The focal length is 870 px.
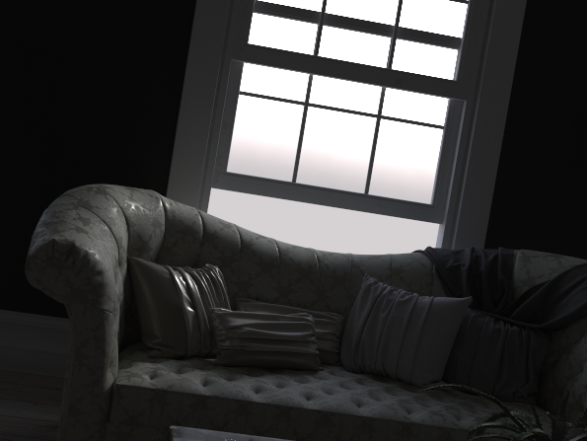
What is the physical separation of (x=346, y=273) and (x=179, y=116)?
126 cm

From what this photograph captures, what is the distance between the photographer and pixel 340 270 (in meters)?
4.46

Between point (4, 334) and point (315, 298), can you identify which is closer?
point (315, 298)

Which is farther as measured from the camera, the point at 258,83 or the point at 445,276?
the point at 258,83

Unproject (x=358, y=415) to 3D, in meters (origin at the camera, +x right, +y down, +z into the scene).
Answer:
(0.25, 0.77, 3.47)

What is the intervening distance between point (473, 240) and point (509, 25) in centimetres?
124

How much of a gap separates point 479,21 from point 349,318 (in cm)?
194

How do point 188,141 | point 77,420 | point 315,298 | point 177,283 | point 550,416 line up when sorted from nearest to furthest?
point 550,416 → point 77,420 → point 177,283 → point 315,298 → point 188,141

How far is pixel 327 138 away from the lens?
501 cm

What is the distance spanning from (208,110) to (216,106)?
0.07 m

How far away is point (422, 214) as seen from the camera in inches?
201

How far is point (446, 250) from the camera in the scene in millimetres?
4628

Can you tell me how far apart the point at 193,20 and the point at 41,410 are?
86.3 inches

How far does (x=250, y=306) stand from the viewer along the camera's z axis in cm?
419

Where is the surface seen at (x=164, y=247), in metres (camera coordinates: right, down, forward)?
(-0.62, 0.13, 4.16)

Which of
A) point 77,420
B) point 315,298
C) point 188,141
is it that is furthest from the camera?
point 188,141

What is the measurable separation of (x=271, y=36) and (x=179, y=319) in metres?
1.84

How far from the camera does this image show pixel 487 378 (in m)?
4.07

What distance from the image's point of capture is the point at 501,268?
4.45m

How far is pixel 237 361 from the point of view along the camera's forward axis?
3.77 meters

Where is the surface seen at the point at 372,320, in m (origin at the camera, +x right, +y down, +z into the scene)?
(0.37, 0.47, 4.18)

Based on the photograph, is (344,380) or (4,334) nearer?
(344,380)

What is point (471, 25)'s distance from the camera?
16.5ft
